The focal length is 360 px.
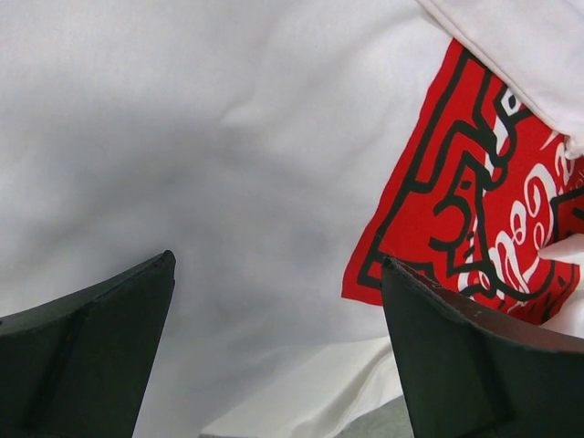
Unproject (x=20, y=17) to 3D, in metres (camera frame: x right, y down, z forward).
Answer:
(-0.093, -0.070, 0.122)

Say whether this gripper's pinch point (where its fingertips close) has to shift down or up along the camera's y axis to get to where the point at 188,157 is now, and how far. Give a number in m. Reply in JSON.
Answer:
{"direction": "up", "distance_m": 0.046}

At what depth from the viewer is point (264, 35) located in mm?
157

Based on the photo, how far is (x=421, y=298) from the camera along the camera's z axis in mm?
103

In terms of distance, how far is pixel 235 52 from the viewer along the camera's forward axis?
15.4 centimetres

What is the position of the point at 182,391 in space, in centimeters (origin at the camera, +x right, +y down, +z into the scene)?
(-5.9, 9.3, 19.2)

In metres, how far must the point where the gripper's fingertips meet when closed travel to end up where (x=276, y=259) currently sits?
0.043

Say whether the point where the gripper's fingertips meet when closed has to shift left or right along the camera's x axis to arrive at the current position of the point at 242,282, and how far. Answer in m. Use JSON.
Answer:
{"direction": "left", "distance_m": 0.019}

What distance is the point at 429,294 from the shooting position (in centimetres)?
10.0

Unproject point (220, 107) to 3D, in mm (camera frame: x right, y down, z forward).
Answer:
(-31, -51, 159)

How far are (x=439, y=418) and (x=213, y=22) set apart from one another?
16.1 centimetres

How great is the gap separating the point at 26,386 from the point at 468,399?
0.089 m

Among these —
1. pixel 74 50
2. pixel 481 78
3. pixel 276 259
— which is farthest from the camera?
pixel 481 78

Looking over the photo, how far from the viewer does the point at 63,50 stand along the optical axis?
0.130 metres

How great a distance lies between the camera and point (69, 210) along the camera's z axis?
0.477ft

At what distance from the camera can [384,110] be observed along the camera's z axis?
194 mm

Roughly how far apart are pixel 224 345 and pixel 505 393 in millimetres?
156

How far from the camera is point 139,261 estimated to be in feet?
0.536

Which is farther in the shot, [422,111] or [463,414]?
[422,111]

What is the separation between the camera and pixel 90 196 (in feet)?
0.483

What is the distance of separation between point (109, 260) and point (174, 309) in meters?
0.040

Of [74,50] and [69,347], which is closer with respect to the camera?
[69,347]

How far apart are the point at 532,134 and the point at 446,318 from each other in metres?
0.227

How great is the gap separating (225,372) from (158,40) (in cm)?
16.9

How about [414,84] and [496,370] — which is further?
[414,84]

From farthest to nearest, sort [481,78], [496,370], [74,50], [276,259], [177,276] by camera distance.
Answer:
[481,78] > [276,259] > [177,276] > [74,50] > [496,370]

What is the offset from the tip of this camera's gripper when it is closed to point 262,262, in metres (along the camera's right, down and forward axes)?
(-0.009, 0.004, 0.040)
